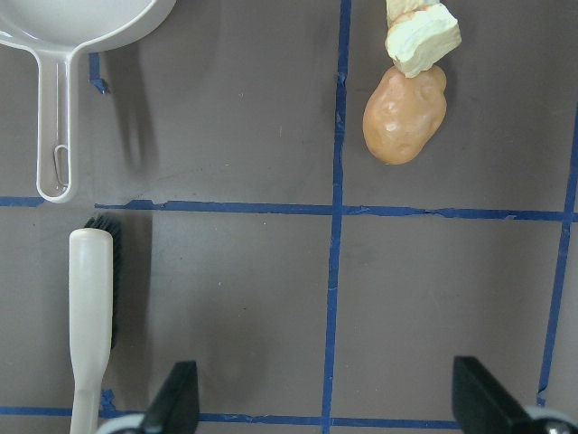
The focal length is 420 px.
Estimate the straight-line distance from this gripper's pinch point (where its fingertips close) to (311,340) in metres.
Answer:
0.303

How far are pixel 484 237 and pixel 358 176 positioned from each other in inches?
5.74

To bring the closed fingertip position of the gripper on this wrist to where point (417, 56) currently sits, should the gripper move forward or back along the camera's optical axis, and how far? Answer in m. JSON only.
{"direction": "forward", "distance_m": 0.173}

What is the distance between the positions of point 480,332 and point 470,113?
0.230 metres

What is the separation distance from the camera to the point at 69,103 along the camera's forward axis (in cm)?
34.8

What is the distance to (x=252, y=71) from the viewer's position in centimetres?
41.0

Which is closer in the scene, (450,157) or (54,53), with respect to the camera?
(54,53)

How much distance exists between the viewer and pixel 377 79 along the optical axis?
1.345 ft

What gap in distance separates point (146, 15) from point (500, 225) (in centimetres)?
39.1

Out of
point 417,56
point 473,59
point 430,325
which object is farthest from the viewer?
point 430,325

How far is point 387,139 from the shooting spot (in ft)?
1.215

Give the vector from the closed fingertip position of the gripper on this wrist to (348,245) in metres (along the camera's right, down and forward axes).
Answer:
(0.048, -0.028, 0.276)

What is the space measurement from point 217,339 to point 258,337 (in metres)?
0.045

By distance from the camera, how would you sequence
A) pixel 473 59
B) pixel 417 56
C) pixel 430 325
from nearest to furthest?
pixel 417 56, pixel 473 59, pixel 430 325

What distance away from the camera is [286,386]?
0.462 m

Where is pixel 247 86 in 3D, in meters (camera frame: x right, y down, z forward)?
(-0.043, -0.128, 0.412)

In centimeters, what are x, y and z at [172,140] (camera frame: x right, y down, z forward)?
(-11.8, -7.7, 42.2)

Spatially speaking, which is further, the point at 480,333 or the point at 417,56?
the point at 480,333

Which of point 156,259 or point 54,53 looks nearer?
point 54,53

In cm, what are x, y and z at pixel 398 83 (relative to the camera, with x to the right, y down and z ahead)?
(9.2, -11.4, 36.0)

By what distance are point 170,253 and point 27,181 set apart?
6.42 inches

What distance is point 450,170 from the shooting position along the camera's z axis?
16.67 inches

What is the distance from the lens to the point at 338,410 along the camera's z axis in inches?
18.34

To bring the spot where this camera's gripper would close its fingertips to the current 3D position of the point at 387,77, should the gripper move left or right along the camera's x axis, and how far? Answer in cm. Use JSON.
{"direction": "right", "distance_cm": 7.3}

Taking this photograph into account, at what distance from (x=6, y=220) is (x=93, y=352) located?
0.559 feet

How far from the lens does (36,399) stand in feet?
1.536

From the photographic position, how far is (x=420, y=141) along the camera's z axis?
0.373 metres
